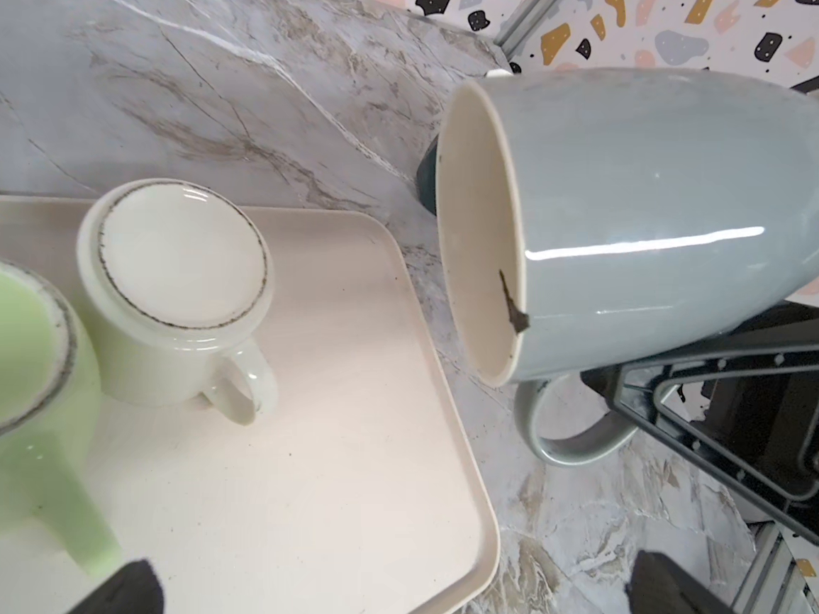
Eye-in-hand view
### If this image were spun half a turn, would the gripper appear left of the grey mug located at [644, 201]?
No

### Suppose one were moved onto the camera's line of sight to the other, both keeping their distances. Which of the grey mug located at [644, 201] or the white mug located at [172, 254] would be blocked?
The white mug

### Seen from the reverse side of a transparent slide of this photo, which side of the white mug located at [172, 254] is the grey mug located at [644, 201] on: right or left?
Left

